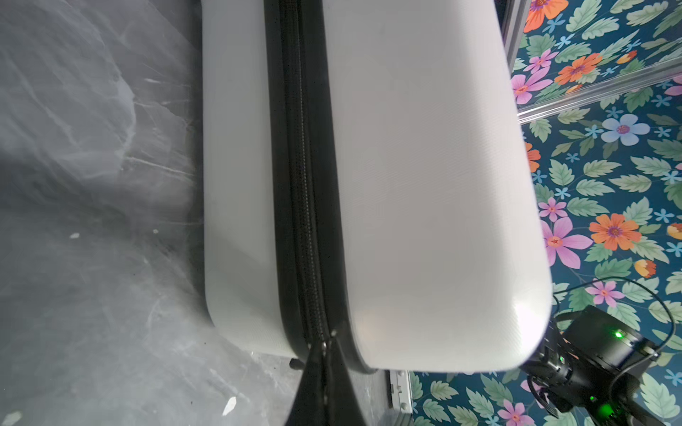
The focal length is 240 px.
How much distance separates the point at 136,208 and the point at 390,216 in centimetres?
15.9

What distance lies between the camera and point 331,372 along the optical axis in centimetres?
7.6

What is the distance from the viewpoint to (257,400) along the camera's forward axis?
0.682ft

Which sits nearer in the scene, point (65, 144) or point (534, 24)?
point (65, 144)

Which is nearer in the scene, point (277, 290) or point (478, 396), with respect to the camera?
point (277, 290)

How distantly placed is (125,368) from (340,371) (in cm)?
13.5

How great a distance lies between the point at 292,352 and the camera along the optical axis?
0.434 ft

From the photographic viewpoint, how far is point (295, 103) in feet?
0.420

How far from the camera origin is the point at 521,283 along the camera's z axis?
9.5 cm

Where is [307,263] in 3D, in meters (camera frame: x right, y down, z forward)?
(-0.010, 0.023, 0.119)

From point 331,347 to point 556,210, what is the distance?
2.835 ft

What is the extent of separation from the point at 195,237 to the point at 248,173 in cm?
7.9

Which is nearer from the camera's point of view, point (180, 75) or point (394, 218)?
point (394, 218)

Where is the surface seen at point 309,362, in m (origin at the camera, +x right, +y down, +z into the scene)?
(-0.006, 0.046, 0.080)

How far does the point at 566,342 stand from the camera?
33.5 centimetres

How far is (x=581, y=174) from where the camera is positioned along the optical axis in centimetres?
65.1

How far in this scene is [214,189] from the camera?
16.1 centimetres
